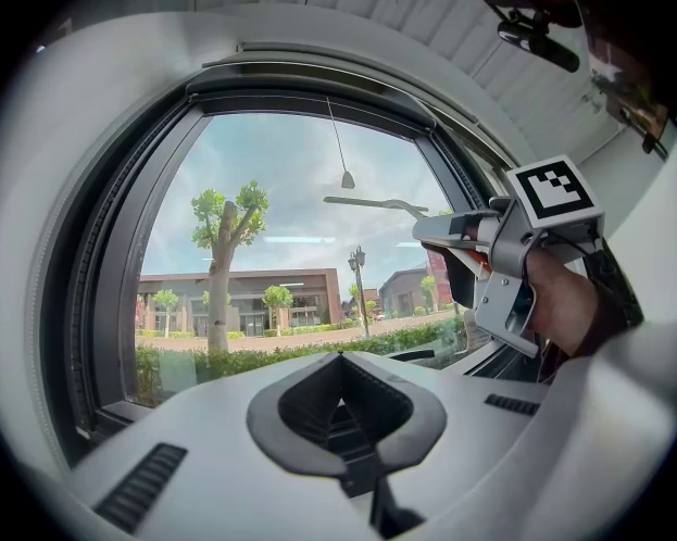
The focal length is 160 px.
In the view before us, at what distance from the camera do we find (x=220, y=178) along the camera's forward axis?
0.291 metres

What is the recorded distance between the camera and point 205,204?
10.59 inches

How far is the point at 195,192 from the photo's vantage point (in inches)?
10.51

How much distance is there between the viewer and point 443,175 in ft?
1.436

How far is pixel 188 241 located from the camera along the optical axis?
9.57 inches

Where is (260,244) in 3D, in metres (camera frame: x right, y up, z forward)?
(-0.144, 0.047, 0.284)

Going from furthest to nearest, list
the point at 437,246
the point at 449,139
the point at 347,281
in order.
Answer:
1. the point at 449,139
2. the point at 347,281
3. the point at 437,246

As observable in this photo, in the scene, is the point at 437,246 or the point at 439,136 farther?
the point at 439,136

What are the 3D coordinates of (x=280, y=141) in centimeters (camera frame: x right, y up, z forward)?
(-15.4, 34.4, 35.9)

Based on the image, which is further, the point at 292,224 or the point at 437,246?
the point at 292,224

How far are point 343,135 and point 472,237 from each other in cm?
50.7

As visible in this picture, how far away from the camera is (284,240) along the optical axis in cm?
29.6

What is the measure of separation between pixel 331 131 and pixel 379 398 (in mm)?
604

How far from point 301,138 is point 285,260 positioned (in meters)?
0.361

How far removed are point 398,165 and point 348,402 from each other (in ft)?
1.912

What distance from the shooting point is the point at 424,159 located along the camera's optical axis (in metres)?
0.499

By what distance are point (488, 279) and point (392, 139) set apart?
630mm

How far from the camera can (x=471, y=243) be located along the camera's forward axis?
0.419ft

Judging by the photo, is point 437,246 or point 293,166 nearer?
point 437,246

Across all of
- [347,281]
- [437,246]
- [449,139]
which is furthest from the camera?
[449,139]

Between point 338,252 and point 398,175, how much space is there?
329mm

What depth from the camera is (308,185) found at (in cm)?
34.3

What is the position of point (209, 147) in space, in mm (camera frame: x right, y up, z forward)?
(-339, 325, 302)
